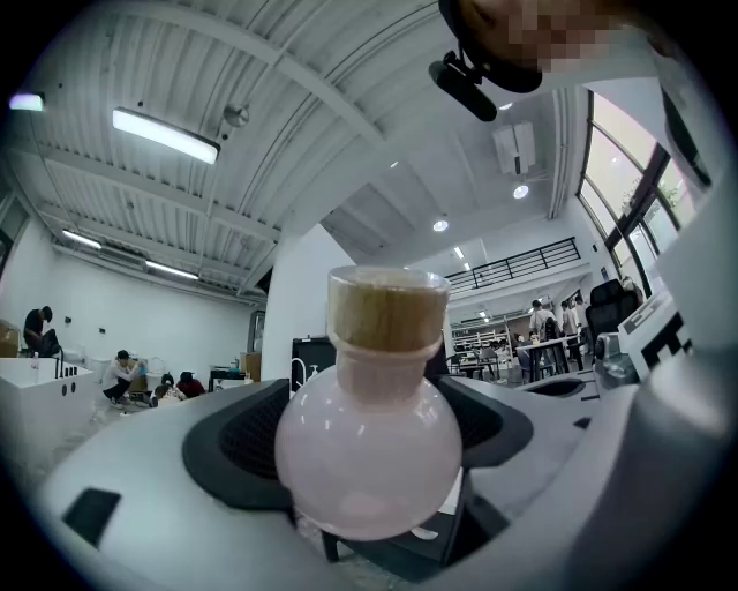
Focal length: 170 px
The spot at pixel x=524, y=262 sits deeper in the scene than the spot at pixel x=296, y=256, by 278 centimeters.
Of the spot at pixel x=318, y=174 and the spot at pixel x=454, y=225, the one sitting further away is the spot at pixel x=454, y=225.
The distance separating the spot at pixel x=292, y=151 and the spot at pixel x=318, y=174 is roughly 37 centimeters.
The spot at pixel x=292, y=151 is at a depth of 130 centimeters.
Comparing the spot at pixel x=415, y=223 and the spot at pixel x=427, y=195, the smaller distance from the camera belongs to the spot at pixel x=427, y=195.
